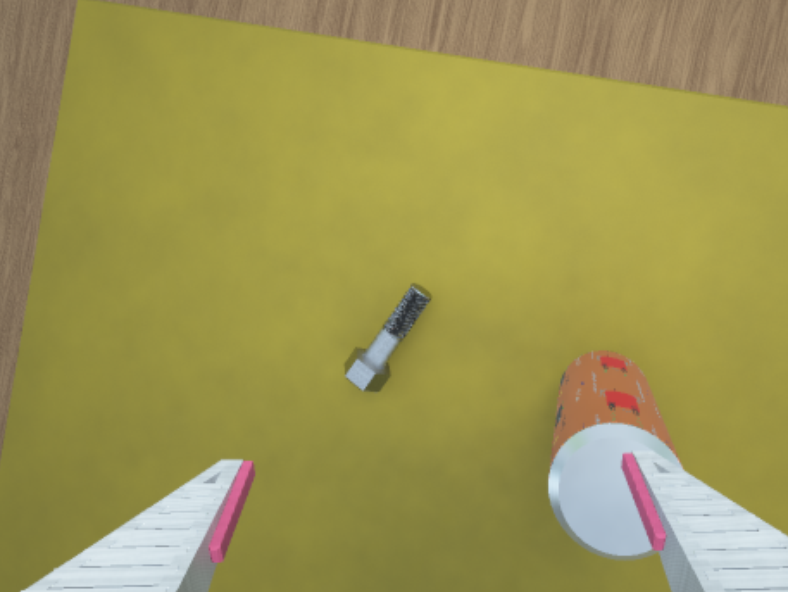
If you want to line up with the bolt, is it a left or a right move?
left
Report the distance the can lies ahead of the fingertips along the gripper's heading.
approx. 71 mm
How far do I need to slide sideways to line up with the can?
59 mm right
How much higher or lower than the tool line is point (66, 496), as seen by the wrist camera?
248 mm down
The gripper needs to line up with point (497, 166); what side-to-side move does that take?
37 mm right
